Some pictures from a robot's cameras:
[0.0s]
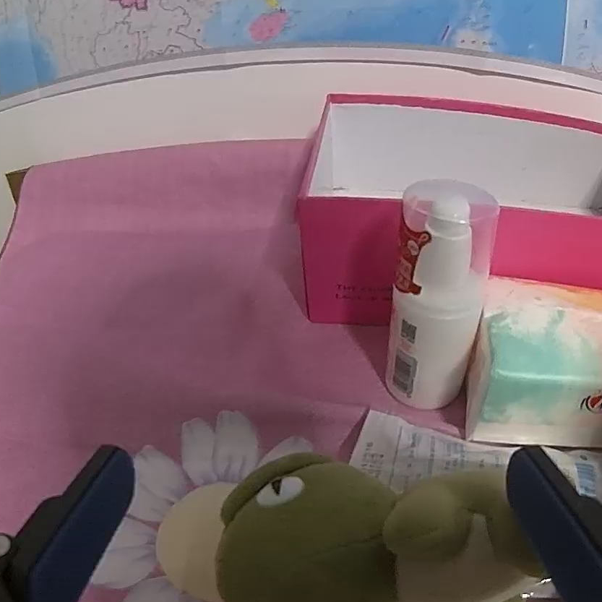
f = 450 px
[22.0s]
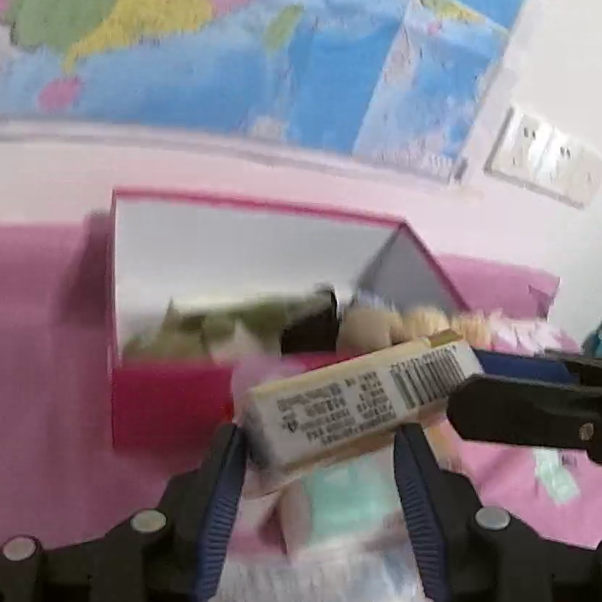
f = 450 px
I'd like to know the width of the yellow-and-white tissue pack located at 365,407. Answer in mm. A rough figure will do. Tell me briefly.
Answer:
The yellow-and-white tissue pack located at 365,407: about 27 mm.
